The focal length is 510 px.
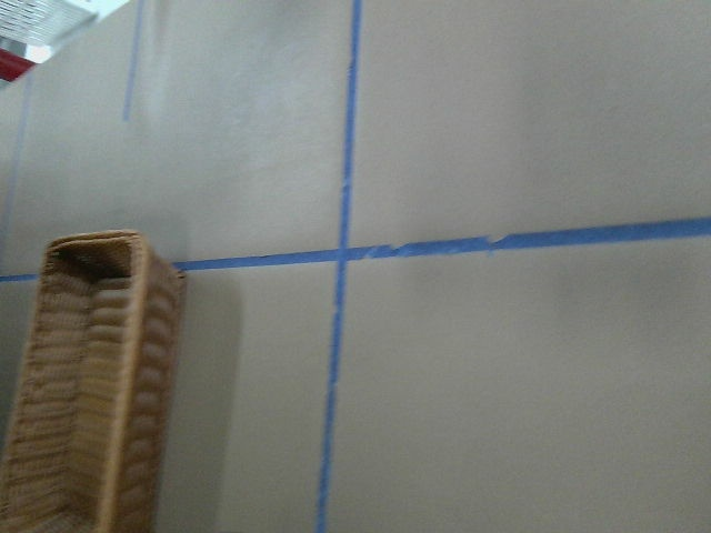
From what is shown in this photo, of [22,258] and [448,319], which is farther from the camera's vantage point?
[22,258]

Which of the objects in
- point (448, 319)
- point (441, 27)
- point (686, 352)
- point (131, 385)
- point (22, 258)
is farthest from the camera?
point (22, 258)

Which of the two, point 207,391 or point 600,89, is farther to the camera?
point 207,391

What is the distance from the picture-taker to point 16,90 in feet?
3.324

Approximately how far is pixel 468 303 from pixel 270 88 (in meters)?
0.307

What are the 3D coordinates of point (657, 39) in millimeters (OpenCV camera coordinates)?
(175, -131, 298)

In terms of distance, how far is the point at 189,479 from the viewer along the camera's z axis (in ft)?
1.635

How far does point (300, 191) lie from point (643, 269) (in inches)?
11.21

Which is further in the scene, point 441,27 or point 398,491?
point 441,27

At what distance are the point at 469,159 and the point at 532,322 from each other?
0.401 ft

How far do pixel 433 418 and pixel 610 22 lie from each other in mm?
276

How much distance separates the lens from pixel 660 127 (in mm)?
290

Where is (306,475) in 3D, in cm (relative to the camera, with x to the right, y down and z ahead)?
(-4.1, 16.9, 41.1)

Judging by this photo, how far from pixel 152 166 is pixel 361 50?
0.324 m

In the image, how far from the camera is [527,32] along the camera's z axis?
349mm

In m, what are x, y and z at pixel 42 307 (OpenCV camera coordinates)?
(-0.384, 0.052, 0.627)

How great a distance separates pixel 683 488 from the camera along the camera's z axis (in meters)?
0.259

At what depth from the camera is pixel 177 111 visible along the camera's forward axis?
2.022ft

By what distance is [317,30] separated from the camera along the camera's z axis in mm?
482

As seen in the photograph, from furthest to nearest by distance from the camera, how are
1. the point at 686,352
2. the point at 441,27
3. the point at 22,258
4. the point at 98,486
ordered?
the point at 22,258 > the point at 98,486 > the point at 441,27 > the point at 686,352

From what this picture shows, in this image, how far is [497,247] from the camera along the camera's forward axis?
34.0cm

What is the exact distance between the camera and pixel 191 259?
0.553 m

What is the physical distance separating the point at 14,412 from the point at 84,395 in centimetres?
7.7
